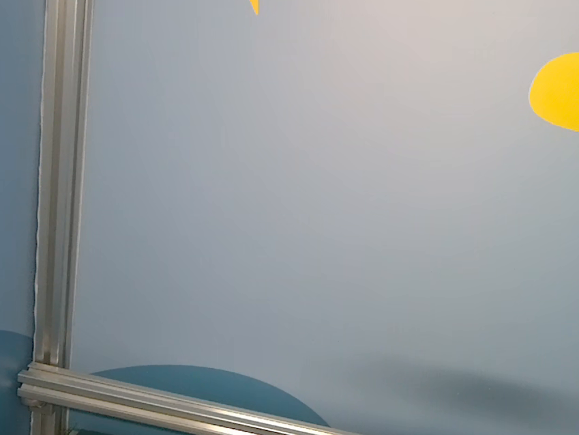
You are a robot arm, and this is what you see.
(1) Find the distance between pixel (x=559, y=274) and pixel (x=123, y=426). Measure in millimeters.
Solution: roughly 564 mm
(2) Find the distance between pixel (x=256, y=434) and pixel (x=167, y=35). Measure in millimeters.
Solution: roughly 429 mm
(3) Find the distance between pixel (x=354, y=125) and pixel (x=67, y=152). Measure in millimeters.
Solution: roughly 309 mm
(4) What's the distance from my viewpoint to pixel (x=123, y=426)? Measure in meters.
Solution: roughly 0.571 m
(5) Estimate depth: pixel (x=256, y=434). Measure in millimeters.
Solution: roughly 540 mm
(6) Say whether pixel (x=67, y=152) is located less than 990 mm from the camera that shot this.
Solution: yes
